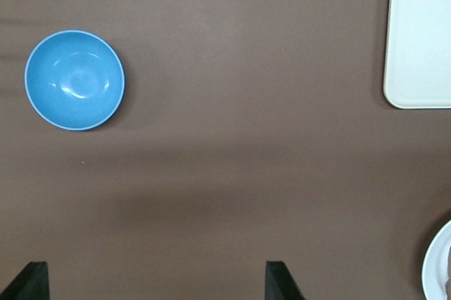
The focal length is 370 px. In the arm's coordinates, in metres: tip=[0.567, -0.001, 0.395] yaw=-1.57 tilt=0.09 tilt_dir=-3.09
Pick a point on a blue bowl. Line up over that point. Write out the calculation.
Blue bowl: pixel (74, 71)
Going straight down, the gripper lands at: (173, 124)
Gap right in the image ≈ -0.142 m
Gap up in the image ≈ 0.083 m
Image right, in the arm's axes = (cos(yaw), sin(yaw)) = (cos(-1.57), sin(-1.57)) = (0.001, -1.000)
Image up, in the arm's axes = (-sin(yaw), cos(yaw)) = (1.000, 0.001)
Move = gap right * image right + gap up * image up = -0.142 * (0.001, -1.000) + 0.083 * (1.000, 0.001) = (0.083, 0.142) m
Goal = tip + move = (0.567, -0.001) + (0.083, 0.142) = (0.650, 0.141) m
Distance to move = sqrt(0.083^2 + 0.142^2) = 0.164 m
Lined up before the move (within 0.02 m)? 0.164 >= 0.02, so no
